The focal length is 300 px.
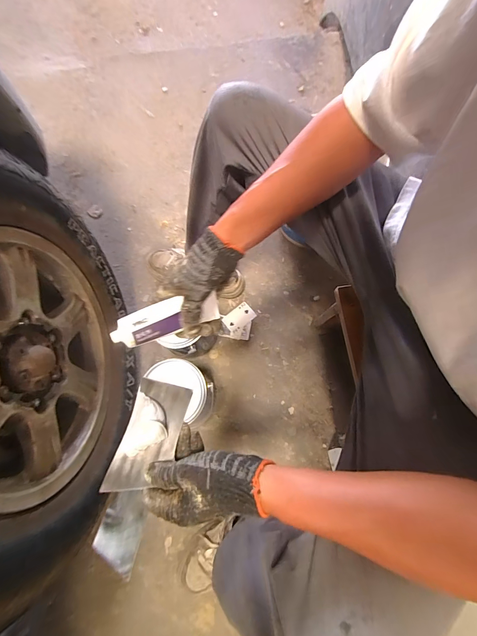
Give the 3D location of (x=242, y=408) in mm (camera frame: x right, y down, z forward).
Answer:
(10, 231, 767)

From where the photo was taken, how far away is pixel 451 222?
0.884ft

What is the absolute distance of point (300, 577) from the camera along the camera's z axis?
295 mm

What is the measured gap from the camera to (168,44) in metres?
1.345

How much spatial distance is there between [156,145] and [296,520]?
116.7 centimetres

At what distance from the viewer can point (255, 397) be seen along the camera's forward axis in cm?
77.1

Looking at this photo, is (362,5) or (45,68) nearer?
(362,5)

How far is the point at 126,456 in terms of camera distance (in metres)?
0.343

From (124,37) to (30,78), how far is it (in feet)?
1.557

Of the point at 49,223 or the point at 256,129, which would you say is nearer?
the point at 256,129

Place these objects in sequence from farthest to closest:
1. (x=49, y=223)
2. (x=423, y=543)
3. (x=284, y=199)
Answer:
(x=49, y=223)
(x=284, y=199)
(x=423, y=543)

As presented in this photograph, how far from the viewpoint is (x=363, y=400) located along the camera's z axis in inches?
15.01

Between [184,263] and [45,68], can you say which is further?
[45,68]

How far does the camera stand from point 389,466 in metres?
0.326

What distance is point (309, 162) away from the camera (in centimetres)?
34.7

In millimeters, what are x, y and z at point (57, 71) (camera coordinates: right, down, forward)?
(-694, -944, 1144)

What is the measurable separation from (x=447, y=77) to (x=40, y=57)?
1629 mm

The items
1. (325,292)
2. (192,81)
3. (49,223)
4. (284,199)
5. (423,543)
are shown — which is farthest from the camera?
(192,81)

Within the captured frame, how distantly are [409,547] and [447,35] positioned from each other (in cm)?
40.2

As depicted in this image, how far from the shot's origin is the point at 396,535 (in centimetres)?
24.6

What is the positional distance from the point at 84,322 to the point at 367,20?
1068 millimetres

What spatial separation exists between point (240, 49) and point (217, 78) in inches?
5.91

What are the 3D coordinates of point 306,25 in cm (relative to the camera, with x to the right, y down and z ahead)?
(30.0, -128.3, 131.2)
